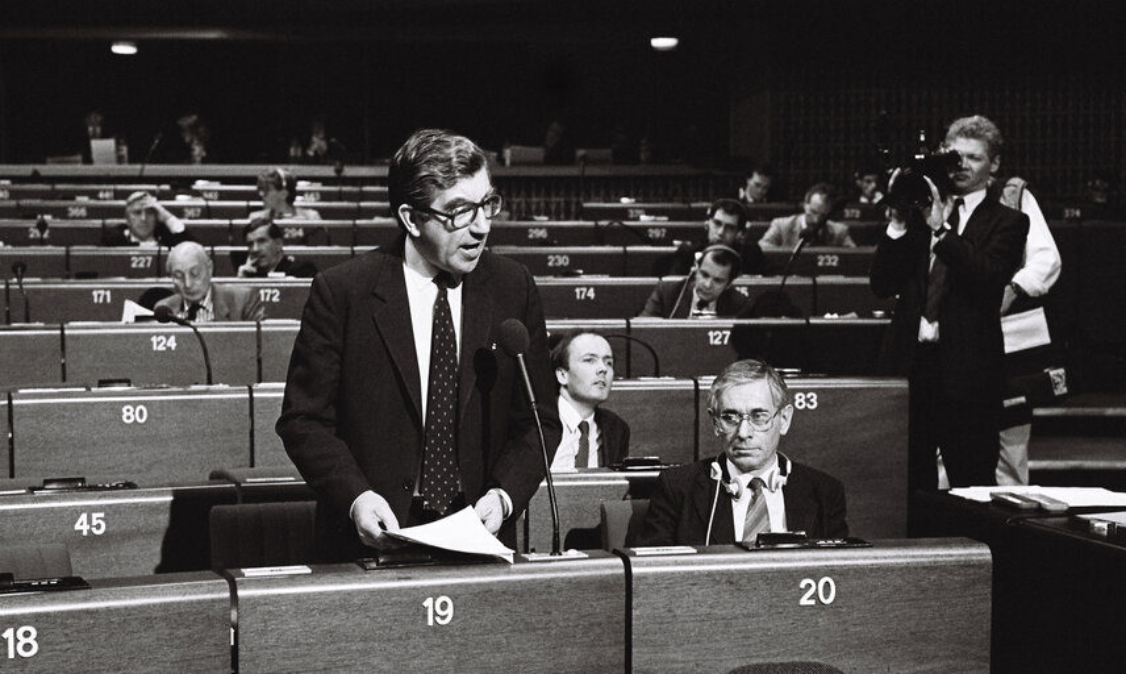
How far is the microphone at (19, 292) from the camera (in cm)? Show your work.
Edge pixels: (17, 260), (19, 323)
Physical size across the view ≈ 30.1 cm
Size in the image = sqrt((19 - 17)^2 + (323 - 260)^2) = 63 px
Focal length ≈ 1360 px
Distance from the camera = focal length * physical size / size in the image = 1360 * 30.1 / 63 = 649.8 cm
